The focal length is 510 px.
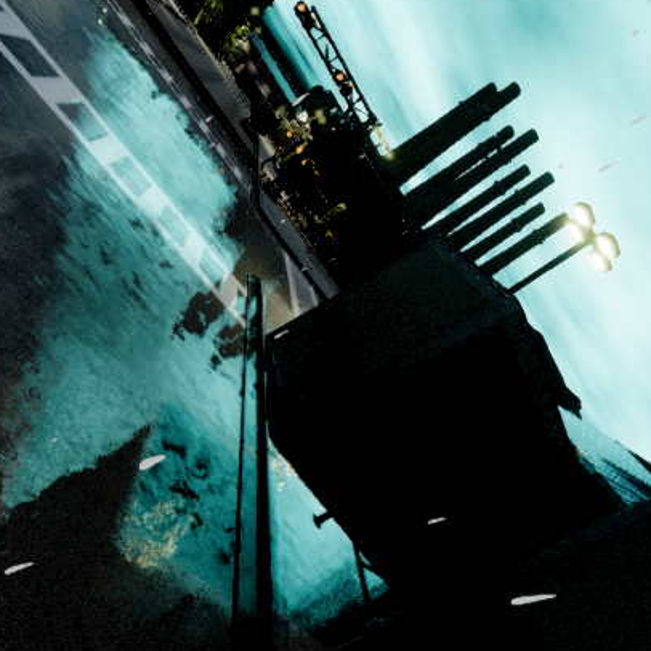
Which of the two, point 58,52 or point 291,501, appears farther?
point 58,52

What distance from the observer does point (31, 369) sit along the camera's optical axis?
5.75 m

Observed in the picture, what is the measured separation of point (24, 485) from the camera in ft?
15.2

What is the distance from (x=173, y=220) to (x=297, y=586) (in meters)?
10.2

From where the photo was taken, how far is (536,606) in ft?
8.75

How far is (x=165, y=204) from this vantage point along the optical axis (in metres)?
14.4

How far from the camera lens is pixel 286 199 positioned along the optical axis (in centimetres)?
4973

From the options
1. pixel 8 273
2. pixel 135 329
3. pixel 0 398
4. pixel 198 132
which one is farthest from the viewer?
pixel 198 132

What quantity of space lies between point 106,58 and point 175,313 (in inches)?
512

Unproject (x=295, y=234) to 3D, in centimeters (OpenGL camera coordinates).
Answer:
(-198, 608, -3786)

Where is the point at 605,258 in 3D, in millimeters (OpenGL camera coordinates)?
(9129, 2081, -16550)

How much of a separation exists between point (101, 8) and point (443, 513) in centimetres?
2624

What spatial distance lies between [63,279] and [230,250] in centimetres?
1031

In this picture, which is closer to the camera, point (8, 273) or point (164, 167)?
point (8, 273)

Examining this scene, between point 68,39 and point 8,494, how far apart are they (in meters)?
15.5

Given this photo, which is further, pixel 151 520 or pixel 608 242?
pixel 608 242

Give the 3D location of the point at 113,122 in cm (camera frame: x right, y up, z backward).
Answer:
(-550, 514, -1485)

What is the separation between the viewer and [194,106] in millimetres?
32769

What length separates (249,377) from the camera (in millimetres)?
11346

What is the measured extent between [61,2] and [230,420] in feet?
52.7

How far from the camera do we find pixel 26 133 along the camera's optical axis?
9.60 meters

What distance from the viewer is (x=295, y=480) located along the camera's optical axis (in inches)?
369

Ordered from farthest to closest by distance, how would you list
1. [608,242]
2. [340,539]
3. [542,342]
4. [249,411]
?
1. [542,342]
2. [608,242]
3. [249,411]
4. [340,539]
